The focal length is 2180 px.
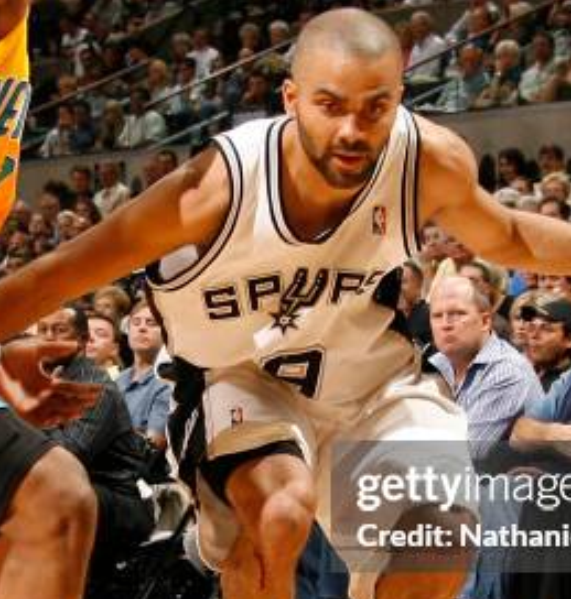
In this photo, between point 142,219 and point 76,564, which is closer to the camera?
point 76,564

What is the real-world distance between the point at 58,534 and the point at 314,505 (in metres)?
0.96

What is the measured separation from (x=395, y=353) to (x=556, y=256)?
1.39 feet

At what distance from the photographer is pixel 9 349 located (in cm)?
451

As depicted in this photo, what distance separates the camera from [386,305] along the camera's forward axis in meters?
4.95

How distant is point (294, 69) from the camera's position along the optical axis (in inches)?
181

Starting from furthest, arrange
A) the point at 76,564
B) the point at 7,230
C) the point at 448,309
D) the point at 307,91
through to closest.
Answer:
the point at 7,230, the point at 448,309, the point at 307,91, the point at 76,564

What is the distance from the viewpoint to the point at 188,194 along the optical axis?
4628 mm

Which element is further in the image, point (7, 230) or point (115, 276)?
point (7, 230)

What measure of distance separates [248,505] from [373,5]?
13.8 metres

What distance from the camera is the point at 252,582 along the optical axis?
4.73 m

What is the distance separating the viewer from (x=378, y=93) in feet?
14.7

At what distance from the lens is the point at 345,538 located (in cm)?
505

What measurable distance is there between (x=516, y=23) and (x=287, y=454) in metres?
10.2

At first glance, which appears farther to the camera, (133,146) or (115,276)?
(133,146)

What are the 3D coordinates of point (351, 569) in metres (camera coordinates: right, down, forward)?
(0.15, 0.63, 5.11)

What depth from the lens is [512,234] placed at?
4.88 m

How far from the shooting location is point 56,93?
20.3m

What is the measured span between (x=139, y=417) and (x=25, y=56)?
580 centimetres

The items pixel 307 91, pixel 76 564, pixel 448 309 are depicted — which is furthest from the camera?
pixel 448 309

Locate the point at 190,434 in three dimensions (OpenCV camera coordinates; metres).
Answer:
(-0.21, 0.30, 4.91)

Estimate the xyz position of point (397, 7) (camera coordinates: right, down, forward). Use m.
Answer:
(0.92, -2.38, 17.82)

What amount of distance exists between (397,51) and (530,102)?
9.77 meters
